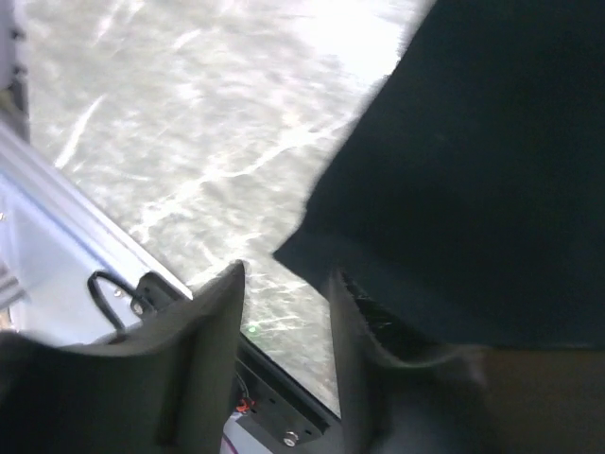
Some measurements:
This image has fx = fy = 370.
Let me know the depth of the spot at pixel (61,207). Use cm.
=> 32.6 centimetres
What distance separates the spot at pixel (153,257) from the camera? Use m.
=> 0.300 metres
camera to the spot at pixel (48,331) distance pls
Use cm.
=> 53.8 centimetres
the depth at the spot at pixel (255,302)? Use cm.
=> 26.7 centimetres
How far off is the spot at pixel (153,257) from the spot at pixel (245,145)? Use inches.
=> 6.0 inches
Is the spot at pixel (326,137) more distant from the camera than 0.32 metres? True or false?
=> False
